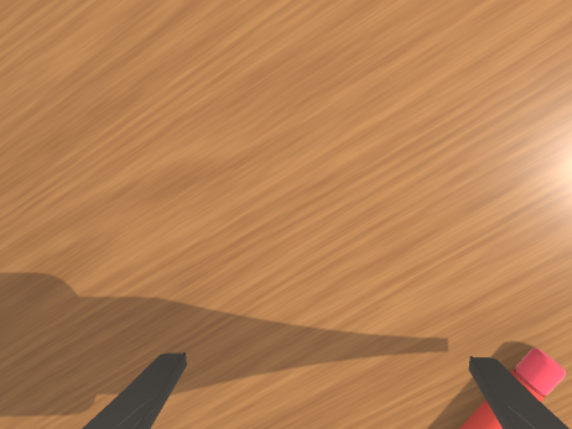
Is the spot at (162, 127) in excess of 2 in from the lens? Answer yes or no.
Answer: Yes.
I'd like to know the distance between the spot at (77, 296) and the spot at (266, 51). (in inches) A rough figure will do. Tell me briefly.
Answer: Just about 4 in.
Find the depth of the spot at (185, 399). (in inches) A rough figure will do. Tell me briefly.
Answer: Looks like 5 in.
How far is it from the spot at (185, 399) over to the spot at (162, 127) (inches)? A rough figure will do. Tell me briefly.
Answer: Around 4 in, point to point.
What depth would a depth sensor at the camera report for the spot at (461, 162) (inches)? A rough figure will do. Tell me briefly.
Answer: The camera is 4 in from the spot at (461, 162).
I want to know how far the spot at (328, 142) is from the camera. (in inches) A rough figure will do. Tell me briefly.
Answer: I'd say 4 in.
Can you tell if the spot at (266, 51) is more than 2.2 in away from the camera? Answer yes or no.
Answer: Yes.
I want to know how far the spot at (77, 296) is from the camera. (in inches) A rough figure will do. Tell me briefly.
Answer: About 5 in.
